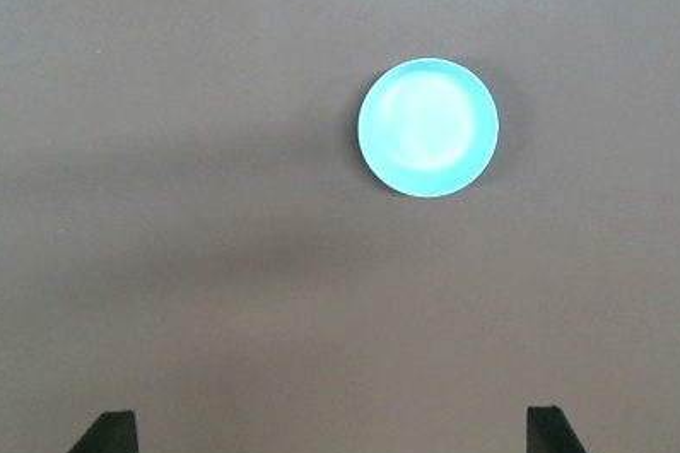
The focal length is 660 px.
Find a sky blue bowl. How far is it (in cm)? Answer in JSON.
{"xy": [427, 129], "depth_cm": 60.0}
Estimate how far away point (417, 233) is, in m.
0.631
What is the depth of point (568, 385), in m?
0.664
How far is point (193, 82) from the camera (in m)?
0.601
